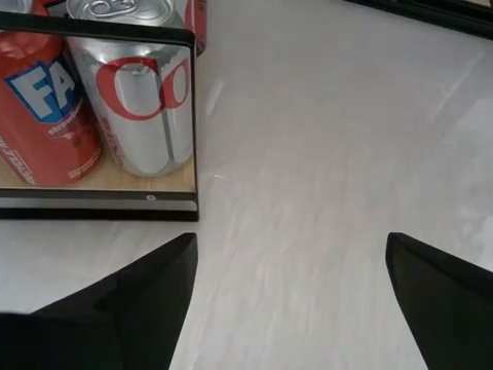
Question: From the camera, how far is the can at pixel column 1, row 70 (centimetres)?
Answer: 15.6 centimeters

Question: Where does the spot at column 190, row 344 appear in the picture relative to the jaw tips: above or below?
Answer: below

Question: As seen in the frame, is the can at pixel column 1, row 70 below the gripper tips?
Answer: no

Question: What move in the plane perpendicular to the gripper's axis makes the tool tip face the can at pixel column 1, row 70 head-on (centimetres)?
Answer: left by 13.2 centimeters and up by 5.5 centimeters

